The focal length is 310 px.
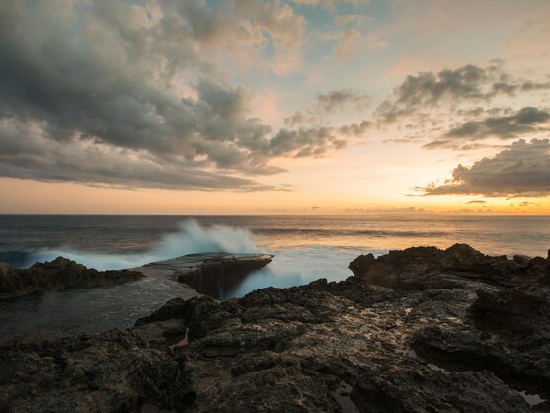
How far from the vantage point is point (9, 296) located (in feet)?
49.4

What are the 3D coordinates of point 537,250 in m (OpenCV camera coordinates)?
(48.25, 8.22, 58.66)

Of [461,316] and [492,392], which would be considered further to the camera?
[461,316]

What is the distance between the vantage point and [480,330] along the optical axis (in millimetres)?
10071

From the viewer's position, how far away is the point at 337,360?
7.47 meters

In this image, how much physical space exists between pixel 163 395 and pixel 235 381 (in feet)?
5.36

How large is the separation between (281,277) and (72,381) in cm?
2498

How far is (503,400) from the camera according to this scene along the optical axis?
574 centimetres

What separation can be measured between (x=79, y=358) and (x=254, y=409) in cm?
457

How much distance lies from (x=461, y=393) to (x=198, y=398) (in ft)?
16.0

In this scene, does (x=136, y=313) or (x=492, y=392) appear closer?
(x=492, y=392)

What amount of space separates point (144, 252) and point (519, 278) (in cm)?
4710

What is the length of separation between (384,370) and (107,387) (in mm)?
5965

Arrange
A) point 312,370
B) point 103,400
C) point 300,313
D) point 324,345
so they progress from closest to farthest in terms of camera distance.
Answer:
point 103,400, point 312,370, point 324,345, point 300,313

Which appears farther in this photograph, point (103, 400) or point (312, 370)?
point (312, 370)

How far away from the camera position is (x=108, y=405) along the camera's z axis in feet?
18.3

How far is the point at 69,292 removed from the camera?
1619 centimetres

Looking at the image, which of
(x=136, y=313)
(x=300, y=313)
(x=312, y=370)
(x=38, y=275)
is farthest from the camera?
(x=38, y=275)

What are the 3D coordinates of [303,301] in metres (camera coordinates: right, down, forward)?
(1.13, 3.86, 12.38)

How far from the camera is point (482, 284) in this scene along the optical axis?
51.5ft

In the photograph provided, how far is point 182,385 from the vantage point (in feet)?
21.1

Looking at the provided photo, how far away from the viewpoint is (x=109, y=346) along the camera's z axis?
7537 mm

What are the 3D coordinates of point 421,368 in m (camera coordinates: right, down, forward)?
(3.12, 3.48, 6.72)
